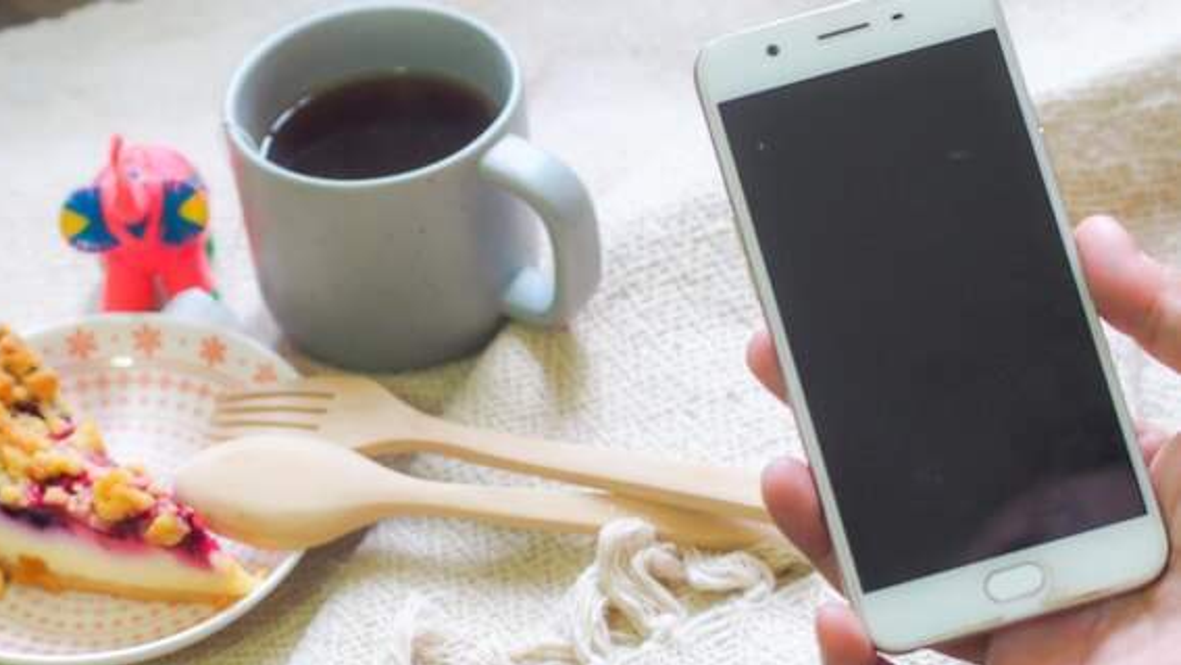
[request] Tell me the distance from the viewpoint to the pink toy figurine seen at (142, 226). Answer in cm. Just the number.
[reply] 67.9
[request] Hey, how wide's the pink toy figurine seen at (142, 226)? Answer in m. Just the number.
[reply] 0.042
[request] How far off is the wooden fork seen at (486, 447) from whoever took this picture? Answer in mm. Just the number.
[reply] 643
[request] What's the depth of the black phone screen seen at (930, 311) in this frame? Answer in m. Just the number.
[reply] 0.551
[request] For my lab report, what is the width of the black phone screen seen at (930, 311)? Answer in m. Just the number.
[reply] 0.069
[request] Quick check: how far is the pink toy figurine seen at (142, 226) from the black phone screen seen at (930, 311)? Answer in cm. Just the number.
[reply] 24.8
